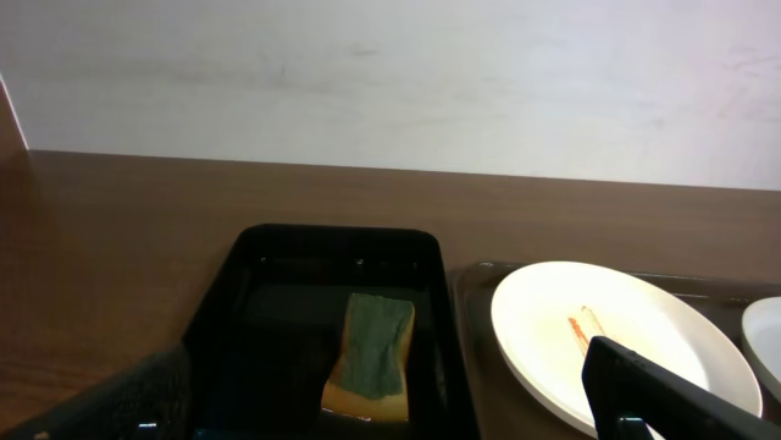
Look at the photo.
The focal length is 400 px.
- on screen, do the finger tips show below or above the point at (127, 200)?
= below
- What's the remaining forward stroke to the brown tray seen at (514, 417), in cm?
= 11.4
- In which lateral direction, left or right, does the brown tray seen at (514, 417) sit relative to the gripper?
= right
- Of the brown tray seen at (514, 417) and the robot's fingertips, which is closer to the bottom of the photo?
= the brown tray seen at (514, 417)
